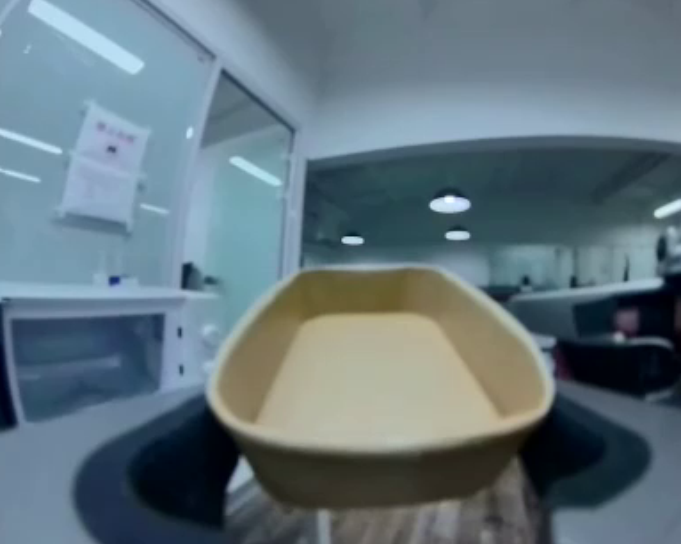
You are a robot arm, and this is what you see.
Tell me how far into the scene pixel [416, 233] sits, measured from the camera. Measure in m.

5.53

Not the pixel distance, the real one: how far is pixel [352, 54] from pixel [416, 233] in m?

3.95

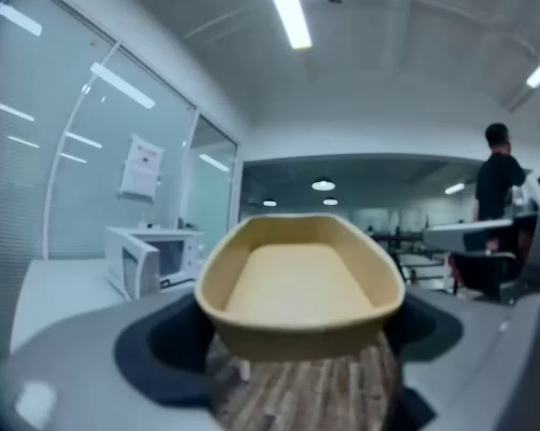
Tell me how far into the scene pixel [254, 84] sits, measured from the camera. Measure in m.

2.47

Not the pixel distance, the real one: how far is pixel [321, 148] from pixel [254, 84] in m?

1.81

